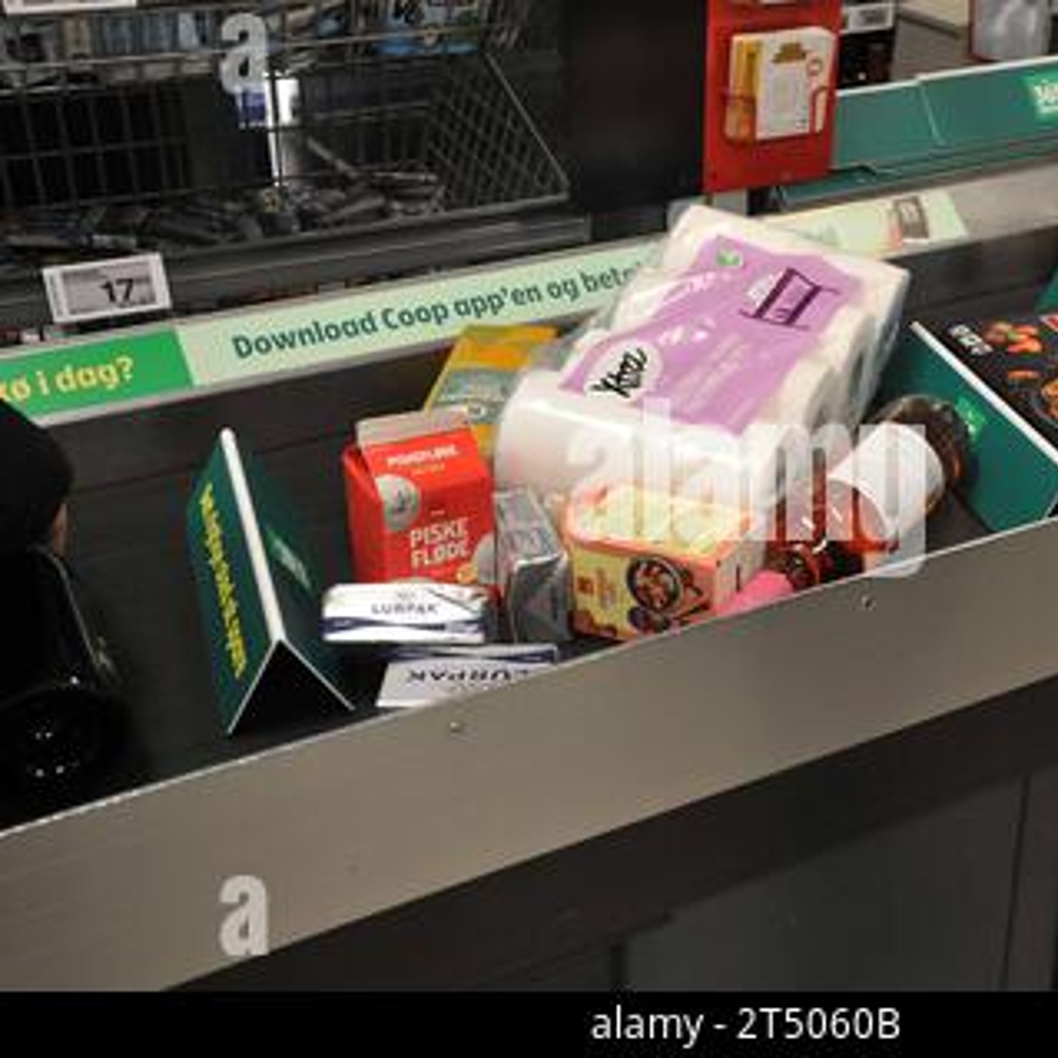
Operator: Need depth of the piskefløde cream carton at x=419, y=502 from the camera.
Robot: 214 cm.
